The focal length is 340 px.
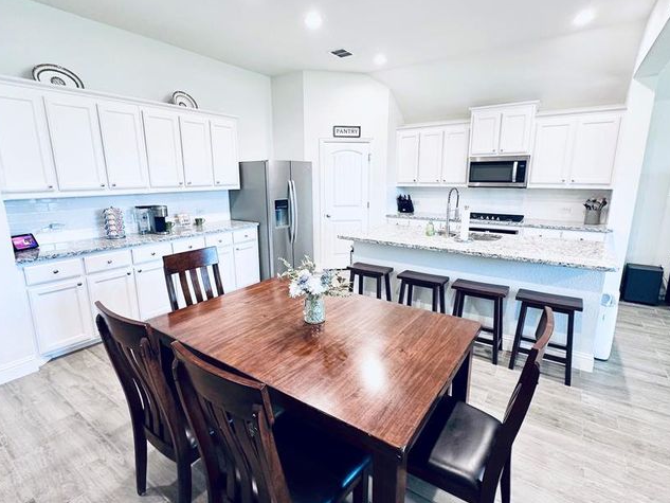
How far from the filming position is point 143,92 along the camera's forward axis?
3769 millimetres

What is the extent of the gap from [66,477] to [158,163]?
288cm

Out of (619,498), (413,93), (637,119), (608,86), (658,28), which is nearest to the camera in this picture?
(619,498)

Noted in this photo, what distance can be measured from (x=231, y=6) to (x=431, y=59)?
2670 millimetres

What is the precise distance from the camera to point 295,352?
1.54 m

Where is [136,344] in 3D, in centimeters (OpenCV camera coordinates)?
(-75, 35, 126)

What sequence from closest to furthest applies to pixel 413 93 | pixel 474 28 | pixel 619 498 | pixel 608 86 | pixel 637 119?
pixel 619 498, pixel 637 119, pixel 474 28, pixel 608 86, pixel 413 93

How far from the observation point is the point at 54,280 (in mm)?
2772

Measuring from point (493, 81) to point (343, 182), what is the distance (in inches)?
97.5

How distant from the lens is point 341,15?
10.5 feet

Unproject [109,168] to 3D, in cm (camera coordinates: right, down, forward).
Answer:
(-221, -81, 324)

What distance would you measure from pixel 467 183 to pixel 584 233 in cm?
165

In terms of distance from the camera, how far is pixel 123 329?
1.26 meters

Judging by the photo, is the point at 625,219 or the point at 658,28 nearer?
the point at 658,28

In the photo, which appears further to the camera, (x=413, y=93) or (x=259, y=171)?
(x=413, y=93)

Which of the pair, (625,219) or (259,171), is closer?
(625,219)

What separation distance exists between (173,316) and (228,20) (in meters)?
3.00

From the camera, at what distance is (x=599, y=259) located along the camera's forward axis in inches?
98.7

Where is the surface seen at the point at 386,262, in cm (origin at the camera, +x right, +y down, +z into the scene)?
(54, 11, 355)

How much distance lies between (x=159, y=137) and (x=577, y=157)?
5118 millimetres

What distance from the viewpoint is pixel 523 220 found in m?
4.91

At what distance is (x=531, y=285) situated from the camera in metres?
2.90

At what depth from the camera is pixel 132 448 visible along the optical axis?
6.59 ft
